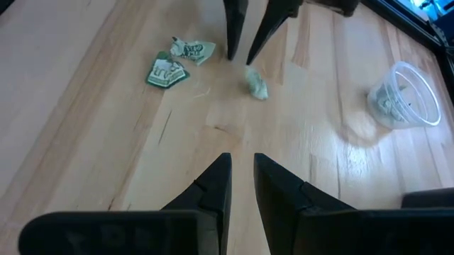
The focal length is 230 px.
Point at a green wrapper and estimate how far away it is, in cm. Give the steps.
Position in the image: (167, 74)
Endpoints: (162, 87), (175, 61)
Size in pixels = √((175 - 162)² + (87 - 61)²) = 29 px
Real size ≈ 2.8 cm
Depth = focal length × real size / size in pixels = 230 × 2.8 / 29 = 22.2 cm
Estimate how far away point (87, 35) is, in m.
0.207
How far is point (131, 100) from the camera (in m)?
0.203
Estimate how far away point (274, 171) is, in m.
0.084
